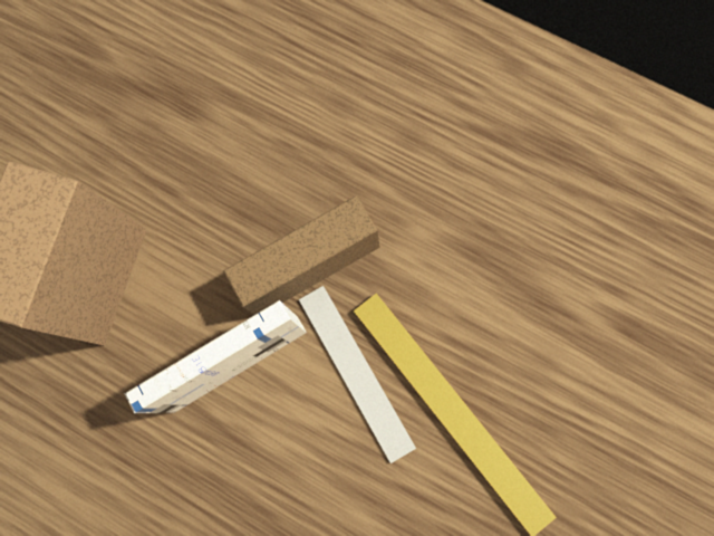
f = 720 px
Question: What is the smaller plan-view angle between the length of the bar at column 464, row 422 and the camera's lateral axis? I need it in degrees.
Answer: 52°

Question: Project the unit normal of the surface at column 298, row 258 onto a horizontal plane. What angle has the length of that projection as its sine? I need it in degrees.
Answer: 0°

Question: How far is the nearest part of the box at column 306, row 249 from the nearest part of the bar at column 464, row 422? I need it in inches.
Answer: 1 in

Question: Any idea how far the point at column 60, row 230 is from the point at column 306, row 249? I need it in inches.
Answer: 5 in

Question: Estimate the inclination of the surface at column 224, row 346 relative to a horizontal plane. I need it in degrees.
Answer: 0°

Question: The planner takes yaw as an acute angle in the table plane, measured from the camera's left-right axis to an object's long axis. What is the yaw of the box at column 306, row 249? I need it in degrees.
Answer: 30°

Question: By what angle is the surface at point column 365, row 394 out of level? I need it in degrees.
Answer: 0°

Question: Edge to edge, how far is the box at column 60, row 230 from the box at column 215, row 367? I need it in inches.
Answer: 2 in

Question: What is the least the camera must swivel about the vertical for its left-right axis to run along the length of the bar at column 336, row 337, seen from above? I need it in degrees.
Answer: 60°

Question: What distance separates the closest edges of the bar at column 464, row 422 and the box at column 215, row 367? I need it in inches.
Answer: 1 in

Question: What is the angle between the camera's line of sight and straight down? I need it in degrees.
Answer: 12°

